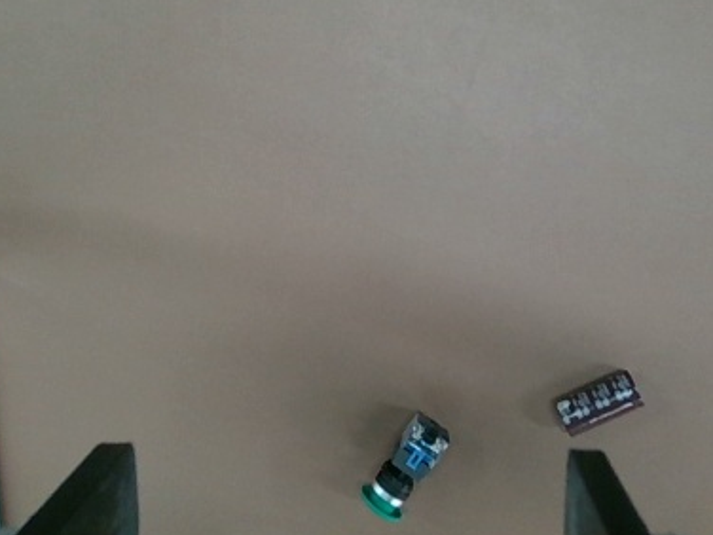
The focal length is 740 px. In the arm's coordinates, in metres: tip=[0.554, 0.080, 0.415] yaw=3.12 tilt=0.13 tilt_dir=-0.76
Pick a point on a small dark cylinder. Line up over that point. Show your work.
Small dark cylinder: pixel (596, 403)
Where the gripper would land: (437, 258)
Error right in the picture ≈ 0.119 m
Error up in the picture ≈ -0.108 m
Picture right, in the arm's axes = (cos(yaw), sin(yaw)) = (cos(3.12), sin(3.12)) = (-1.000, 0.022)
Picture up, in the arm's axes = (-sin(yaw), cos(yaw)) = (-0.022, -1.000)
Move = error right × picture right + error up × picture up = 0.119 × (-1.000, 0.022) + (-0.108) × (-0.022, -1.000) = (-0.117, 0.111) m
New position = tip + move = (0.554, 0.080) + (-0.117, 0.111) = (0.437, 0.191) m
Length of the move = √((-0.117)² + 0.111²) = 0.161 m
Already lined up (within 0.02 m)? 0.161 ≥ 0.02, so no
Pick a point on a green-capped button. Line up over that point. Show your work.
Green-capped button: pixel (406, 463)
Where the gripper would land: (437, 258)
Error right in the picture ≈ -0.025 m
Error up in the picture ≈ -0.154 m
Picture right, in the arm's axes = (cos(yaw), sin(yaw)) = (cos(3.12), sin(3.12)) = (-1.000, 0.022)
Picture up, in the arm's axes = (-sin(yaw), cos(yaw)) = (-0.022, -1.000)
Move = error right × picture right + error up × picture up = -0.025 × (-1.000, 0.022) + (-0.154) × (-0.022, -1.000) = (0.028, 0.153) m
New position = tip + move = (0.554, 0.080) + (0.028, 0.153) = (0.582, 0.233) m
Length of the move = √(0.028² + 0.153²) = 0.156 m
Already lined up (within 0.02 m)? 0.156 ≥ 0.02, so no
